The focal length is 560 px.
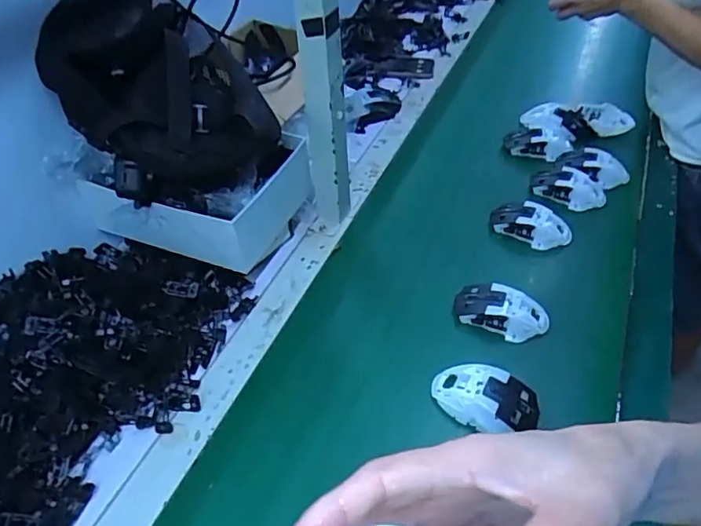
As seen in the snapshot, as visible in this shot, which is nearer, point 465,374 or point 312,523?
point 312,523

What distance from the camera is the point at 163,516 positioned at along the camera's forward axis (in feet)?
1.821

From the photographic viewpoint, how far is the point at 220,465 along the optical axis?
59.7 cm

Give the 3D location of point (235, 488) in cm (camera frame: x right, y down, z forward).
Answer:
(-11.6, 22.9, 58.3)

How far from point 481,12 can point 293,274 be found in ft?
2.963

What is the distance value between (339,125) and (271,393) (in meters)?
0.343

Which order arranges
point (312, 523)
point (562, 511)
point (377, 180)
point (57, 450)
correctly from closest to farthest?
point (562, 511) < point (312, 523) < point (57, 450) < point (377, 180)

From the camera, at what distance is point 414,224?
2.925ft

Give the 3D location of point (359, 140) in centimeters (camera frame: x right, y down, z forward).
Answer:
(1.6, -22.0, 100.9)

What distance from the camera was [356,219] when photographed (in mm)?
865

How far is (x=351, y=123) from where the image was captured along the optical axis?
1.009 meters

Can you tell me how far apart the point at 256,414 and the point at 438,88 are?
75.2 cm

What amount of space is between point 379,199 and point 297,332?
29.1 cm

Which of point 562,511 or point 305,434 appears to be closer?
point 562,511

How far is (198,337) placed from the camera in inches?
26.59

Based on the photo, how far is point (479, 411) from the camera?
0.581 metres

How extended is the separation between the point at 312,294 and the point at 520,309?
26.5cm

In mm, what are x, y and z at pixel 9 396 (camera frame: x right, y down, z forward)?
(-341, 134, 593)

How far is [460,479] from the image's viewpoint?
20.2cm

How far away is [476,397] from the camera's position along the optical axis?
0.585 meters

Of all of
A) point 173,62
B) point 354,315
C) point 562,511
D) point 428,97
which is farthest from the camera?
point 428,97

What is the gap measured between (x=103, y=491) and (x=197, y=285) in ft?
0.804

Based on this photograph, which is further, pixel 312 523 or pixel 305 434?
pixel 305 434
